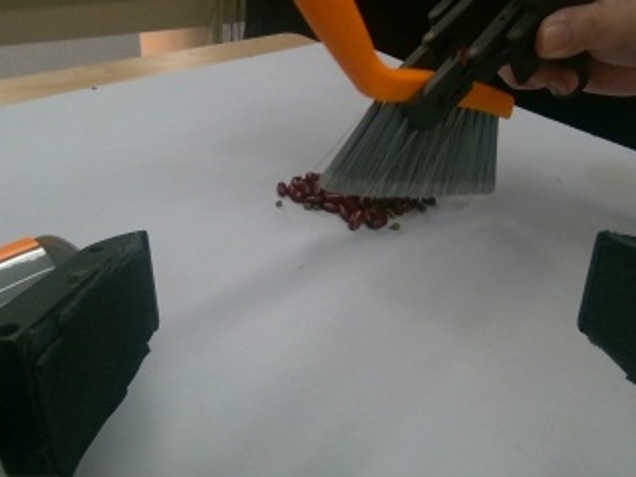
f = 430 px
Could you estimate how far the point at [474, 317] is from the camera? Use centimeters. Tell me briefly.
Somewhere near 25.1 centimeters.
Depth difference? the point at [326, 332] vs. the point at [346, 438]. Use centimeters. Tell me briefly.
Around 4.2 centimeters, I think.
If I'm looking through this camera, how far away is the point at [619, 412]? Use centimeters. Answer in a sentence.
It's 21.5 centimeters away.
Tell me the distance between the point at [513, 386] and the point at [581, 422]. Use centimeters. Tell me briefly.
Around 3.4 centimeters, point to point.
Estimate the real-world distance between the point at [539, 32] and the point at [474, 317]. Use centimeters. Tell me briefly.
Around 15.6 centimeters.
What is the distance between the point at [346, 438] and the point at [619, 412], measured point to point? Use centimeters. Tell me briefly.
14.3 centimeters or so.
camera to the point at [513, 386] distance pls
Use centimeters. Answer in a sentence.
The point at [513, 386] sits about 21.7 centimeters away.
